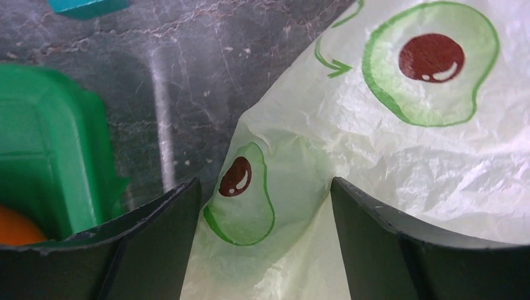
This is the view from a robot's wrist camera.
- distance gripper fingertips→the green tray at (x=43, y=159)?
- 126 millimeters
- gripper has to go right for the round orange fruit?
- no
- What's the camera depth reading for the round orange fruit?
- 133 millimeters
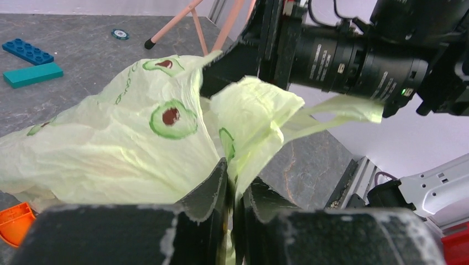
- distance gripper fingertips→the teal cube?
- 427 millimeters
